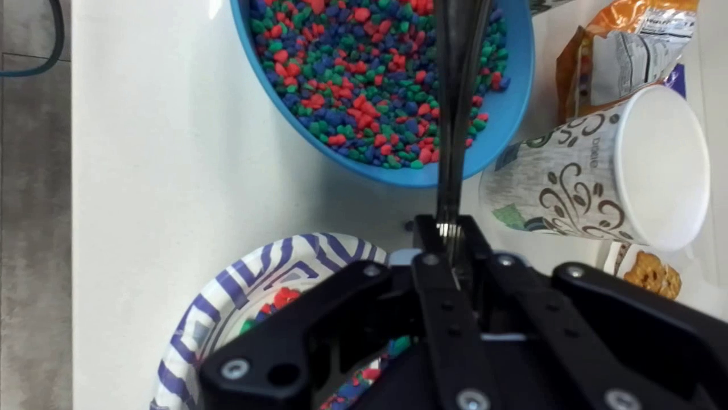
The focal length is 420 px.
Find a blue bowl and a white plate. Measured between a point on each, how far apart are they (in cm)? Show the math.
Blue bowl: pixel (500, 123), depth ~ 24.1 cm
White plate: pixel (190, 335), depth ~ 18.0 cm
Gap across the image ~ 18.5 cm
Depth gap = 24.1 - 18.0 = 6.1 cm
Straight-line distance = sqrt(gap across the image**2 + depth gap**2) = sqrt(18.5**2 + 6.1**2) = 19.5 cm
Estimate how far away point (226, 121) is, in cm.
22.6
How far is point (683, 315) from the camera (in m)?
0.10
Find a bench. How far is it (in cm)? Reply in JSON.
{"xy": [143, 187], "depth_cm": 20.6}
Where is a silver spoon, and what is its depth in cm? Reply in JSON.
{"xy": [455, 114], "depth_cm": 15.0}
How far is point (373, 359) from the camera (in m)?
0.12
